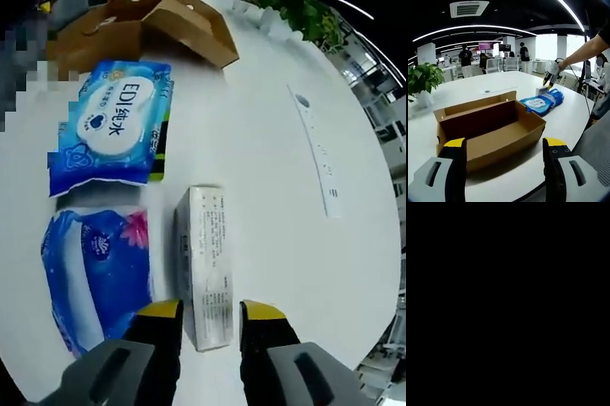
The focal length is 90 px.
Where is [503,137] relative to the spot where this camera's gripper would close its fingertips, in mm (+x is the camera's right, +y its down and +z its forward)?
(-10, 74, 163)

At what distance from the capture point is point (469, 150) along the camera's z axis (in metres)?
0.23

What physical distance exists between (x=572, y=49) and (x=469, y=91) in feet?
17.43

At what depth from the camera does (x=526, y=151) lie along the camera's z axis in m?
0.24

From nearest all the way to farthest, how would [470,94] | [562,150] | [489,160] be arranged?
[562,150]
[489,160]
[470,94]

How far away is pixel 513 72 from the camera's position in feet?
3.94

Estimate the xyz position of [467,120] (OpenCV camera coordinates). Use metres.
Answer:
(-0.132, 0.065, 0.262)

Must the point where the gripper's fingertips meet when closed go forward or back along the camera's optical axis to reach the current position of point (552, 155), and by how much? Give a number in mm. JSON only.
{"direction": "back", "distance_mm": 58}

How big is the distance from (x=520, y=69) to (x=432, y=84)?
381.8 cm

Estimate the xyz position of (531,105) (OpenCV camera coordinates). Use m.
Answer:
(0.106, 0.022, 0.402)

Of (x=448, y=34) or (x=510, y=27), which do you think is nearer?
(x=448, y=34)

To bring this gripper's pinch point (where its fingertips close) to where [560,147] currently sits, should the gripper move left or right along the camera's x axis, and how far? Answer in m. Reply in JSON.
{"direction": "right", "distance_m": 0.066}

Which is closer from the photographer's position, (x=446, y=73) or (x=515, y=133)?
(x=515, y=133)

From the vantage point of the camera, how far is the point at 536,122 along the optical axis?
0.26 m

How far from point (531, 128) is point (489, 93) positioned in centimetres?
39.7

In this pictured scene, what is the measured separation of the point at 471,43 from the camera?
16.579 feet

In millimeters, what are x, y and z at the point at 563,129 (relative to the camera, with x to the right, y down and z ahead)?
(227, 120, 308)

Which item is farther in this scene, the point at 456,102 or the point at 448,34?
the point at 448,34

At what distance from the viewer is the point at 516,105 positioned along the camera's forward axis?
333mm

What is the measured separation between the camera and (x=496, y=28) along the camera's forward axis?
13.429 ft

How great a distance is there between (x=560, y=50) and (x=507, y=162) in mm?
5623

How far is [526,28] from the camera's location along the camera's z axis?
415.7 cm

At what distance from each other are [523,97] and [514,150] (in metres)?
0.39

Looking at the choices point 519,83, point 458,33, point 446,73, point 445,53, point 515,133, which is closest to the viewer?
point 515,133

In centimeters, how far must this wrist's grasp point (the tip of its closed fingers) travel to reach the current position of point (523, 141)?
10.1

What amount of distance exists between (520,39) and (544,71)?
3645 mm

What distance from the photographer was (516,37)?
5920 mm
